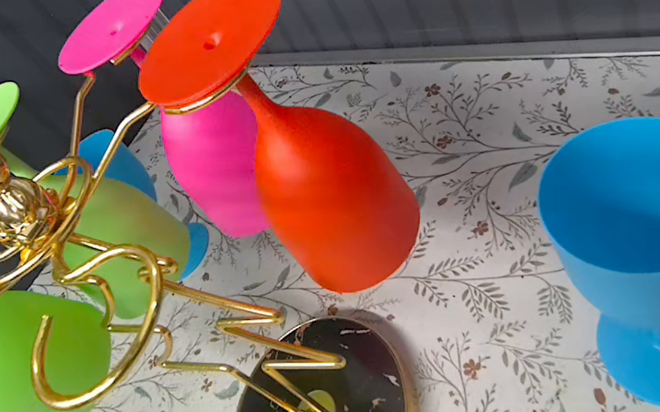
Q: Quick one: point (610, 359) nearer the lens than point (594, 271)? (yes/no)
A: no
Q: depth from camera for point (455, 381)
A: 16.8 inches
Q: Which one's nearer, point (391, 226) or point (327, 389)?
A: point (391, 226)
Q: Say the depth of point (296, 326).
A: 19.4 inches
